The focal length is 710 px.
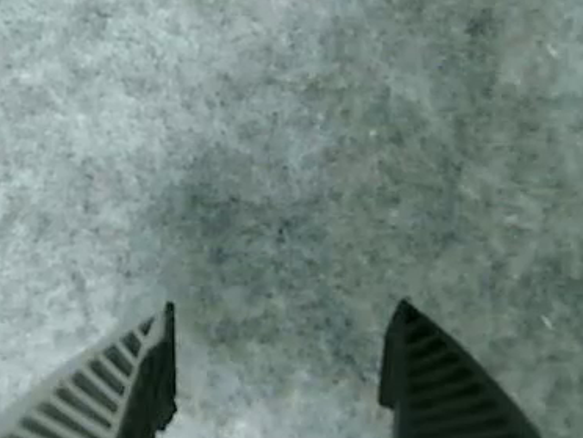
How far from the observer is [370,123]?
0.136 m

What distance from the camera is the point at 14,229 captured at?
0.129m

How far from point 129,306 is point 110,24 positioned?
0.053 metres

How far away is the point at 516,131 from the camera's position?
0.457ft

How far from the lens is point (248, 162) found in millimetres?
133

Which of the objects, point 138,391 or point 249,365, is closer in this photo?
point 138,391

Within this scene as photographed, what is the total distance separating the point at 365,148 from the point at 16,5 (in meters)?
0.070

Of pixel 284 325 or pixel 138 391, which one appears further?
pixel 284 325

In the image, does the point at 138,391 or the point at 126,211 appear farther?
the point at 126,211

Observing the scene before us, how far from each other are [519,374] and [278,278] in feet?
0.169

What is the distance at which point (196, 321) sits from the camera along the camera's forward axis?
5.32 inches

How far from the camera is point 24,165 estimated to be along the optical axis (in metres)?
0.128

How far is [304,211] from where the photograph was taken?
0.136 m

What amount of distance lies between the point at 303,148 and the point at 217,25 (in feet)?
0.092

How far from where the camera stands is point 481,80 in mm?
137

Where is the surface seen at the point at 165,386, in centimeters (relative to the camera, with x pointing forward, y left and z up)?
(11.1, 2.0, -2.6)

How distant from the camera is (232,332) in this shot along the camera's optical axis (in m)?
0.136

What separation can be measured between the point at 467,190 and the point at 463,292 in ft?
0.065

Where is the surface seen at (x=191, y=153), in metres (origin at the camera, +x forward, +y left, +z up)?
(0.132, 0.019, 0.012)

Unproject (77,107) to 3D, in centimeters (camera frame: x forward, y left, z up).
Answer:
(12.8, 4.0, 2.1)

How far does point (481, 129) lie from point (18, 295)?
9.4cm
